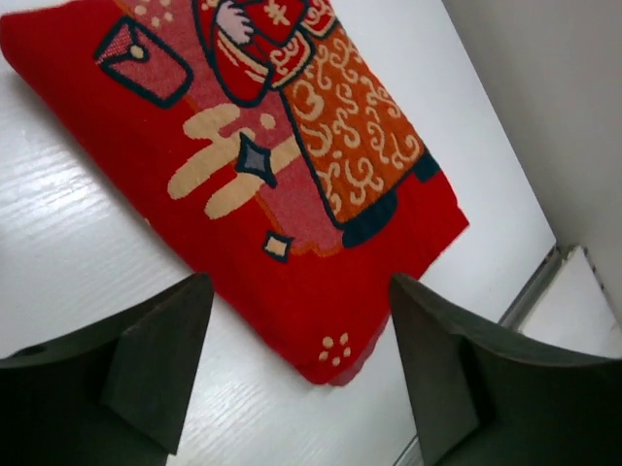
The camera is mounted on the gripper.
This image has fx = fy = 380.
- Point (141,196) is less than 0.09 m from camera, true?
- no
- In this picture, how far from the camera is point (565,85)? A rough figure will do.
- about 0.43 m
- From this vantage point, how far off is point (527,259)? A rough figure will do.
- about 0.45 m
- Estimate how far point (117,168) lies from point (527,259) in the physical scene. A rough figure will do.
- about 0.44 m
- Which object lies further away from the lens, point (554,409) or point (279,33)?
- point (279,33)
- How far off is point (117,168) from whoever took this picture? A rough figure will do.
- about 0.21 m
